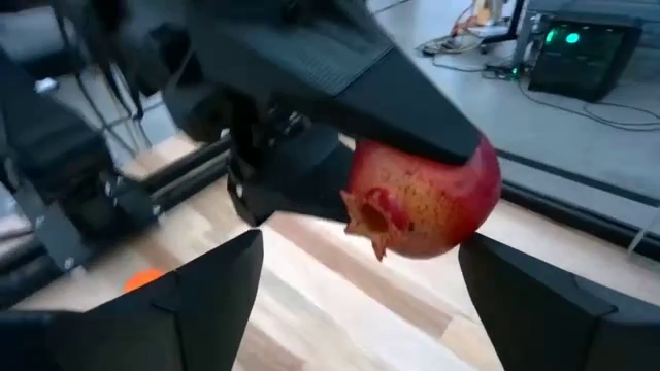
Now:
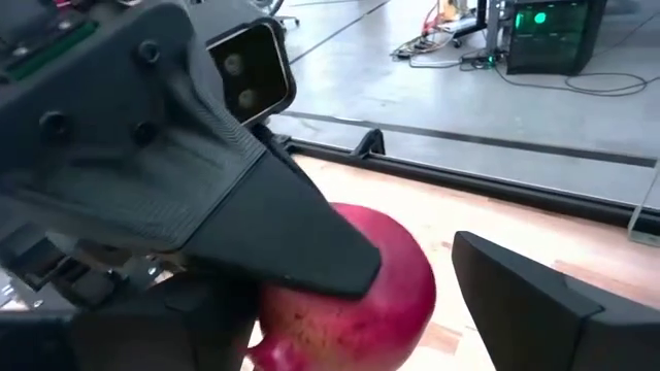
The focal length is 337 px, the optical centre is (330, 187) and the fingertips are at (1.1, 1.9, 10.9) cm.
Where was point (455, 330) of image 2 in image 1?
[445, 314]
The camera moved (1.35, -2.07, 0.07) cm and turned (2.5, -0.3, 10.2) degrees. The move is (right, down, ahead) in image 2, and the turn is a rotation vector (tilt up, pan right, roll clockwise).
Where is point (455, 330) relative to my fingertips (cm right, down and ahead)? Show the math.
In image 1: (445, 314)
Lens distortion: small
With the camera's turn undone = (445, 314) rotated by (-2.5, 0.3, -10.2) degrees = (471, 308)
Shift in y = 308 - 330 = -22 px
Pixels from centre = 308 - 187 = 121 px
Depth = (focal length · move down - pixels from centre · move ahead) / shift = (337 · (-2.07) - 121 · 0.07) / (-22) = (-697.59 - 8.47) / (-22) = -706.06 / (-22) = 32.1 cm
Right of the camera = (x - centre x) · depth / focal length = (455 - 330) · 32.1 / 337 = 11.9 cm
Down from the camera = (y - centre y) · depth / focal length = (330 - 187) · 32.1 / 337 = 13.6 cm
From the fingertips = (right, down, depth) - fingertips = (11.9, 13.6, 32.1) - (1.1, 1.9, 10.9) = (10.8, 11.7, 21.2) cm
Would closing now pinch that exact spot? no
